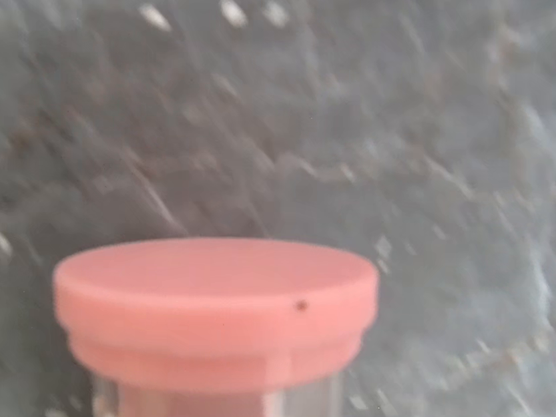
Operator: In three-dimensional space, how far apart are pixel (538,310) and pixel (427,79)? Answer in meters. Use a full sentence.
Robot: The Euclidean distance from pixel (538,310) to pixel (427,79) measures 0.054 m.
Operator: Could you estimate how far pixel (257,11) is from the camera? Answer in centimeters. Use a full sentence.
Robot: The depth of pixel (257,11) is 8.3 cm.
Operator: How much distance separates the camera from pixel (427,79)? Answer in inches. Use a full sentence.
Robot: From the lens, pixel (427,79) is about 3.6 in away.
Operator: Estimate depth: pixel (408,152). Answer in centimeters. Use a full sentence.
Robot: The camera is separated from pixel (408,152) by 9.3 cm.
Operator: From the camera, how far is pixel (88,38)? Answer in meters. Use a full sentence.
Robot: The camera is separated from pixel (88,38) by 0.076 m.
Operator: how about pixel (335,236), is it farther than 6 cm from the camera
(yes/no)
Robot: yes
